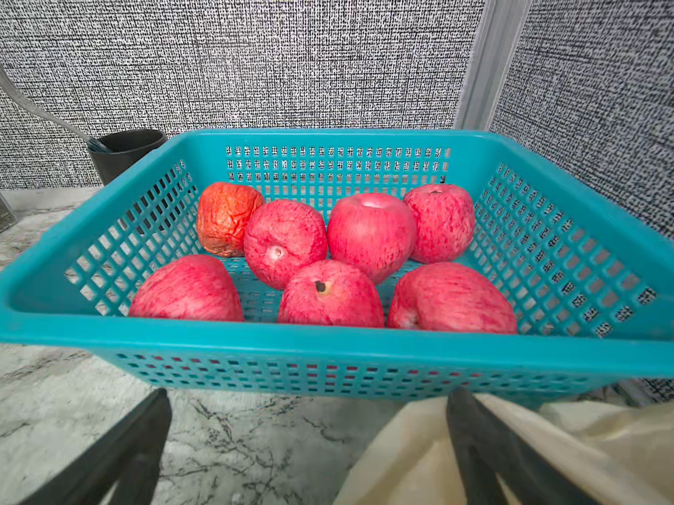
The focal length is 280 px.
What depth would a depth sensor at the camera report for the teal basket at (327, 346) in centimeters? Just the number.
11.2

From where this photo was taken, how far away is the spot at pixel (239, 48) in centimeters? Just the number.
38.3

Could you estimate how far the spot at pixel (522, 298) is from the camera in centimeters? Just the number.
25.0

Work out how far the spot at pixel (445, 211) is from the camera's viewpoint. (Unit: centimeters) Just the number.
27.2

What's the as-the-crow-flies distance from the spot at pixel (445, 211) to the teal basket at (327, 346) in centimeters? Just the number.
20.3

